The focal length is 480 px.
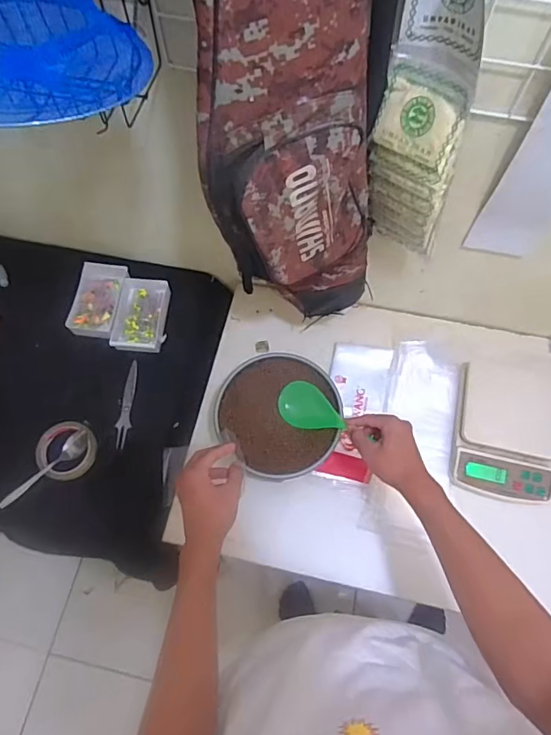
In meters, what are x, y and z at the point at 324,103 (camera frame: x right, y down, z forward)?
(0.046, -0.248, 0.456)

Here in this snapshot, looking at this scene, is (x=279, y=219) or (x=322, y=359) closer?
(x=279, y=219)

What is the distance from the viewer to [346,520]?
0.787 m

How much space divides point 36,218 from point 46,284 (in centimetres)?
12.8

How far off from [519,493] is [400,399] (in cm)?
23.5

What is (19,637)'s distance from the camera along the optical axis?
1.317 metres

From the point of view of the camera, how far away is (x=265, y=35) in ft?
1.291

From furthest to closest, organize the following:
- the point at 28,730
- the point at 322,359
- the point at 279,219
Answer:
the point at 28,730, the point at 322,359, the point at 279,219

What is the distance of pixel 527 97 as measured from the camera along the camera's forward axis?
508 mm

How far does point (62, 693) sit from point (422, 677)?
1.245 metres

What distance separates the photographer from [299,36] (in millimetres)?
398

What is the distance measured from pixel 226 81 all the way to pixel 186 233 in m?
0.474

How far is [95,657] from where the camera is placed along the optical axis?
1.341m

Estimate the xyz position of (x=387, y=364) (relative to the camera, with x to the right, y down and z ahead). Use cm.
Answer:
(20.0, -0.5, 87.0)

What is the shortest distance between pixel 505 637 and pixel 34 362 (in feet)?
2.832

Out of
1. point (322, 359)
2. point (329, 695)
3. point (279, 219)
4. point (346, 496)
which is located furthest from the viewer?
point (322, 359)

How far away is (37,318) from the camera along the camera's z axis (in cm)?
93.9

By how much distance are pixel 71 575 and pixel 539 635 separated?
129.3 centimetres

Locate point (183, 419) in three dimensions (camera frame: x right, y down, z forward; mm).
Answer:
(-165, 93, 867)

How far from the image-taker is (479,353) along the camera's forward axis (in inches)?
35.86

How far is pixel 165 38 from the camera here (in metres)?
0.542

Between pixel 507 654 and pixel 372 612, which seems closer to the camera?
pixel 507 654

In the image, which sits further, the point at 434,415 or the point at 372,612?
the point at 372,612
